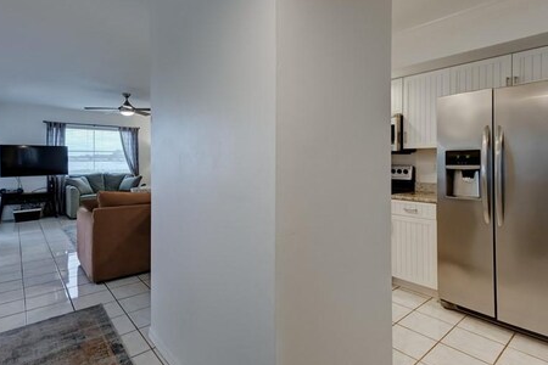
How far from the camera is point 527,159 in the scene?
2.06 meters

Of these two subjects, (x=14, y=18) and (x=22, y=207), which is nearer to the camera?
(x=14, y=18)

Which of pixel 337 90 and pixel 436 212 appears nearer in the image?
pixel 337 90

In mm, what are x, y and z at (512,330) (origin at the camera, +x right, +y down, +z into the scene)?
(1700, 1046, 2291)

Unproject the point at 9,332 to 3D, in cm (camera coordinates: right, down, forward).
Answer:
(-186, 105, 227)

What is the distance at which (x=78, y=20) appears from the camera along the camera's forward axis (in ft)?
8.21

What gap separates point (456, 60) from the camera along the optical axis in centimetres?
258

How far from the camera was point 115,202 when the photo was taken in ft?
10.8

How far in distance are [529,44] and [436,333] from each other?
2217 mm

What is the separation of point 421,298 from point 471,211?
959 millimetres

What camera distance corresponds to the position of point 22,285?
3104 mm

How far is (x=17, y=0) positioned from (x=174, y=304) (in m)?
2.44

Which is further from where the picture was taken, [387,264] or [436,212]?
[436,212]

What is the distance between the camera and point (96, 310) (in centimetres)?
259

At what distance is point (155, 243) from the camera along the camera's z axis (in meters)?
2.11

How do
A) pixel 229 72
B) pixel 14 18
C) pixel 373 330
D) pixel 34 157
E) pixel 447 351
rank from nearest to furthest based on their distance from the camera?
pixel 229 72 → pixel 373 330 → pixel 447 351 → pixel 14 18 → pixel 34 157

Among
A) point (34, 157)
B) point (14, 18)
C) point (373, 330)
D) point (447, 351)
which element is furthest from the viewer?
point (34, 157)

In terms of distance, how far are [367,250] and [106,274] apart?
2.77 m

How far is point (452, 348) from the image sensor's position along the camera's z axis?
210 cm

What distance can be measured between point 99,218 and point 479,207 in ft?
11.0

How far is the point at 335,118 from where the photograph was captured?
1.32m

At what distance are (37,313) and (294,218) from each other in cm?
254

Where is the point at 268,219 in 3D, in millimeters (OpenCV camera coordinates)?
(-20, 133, 1162)
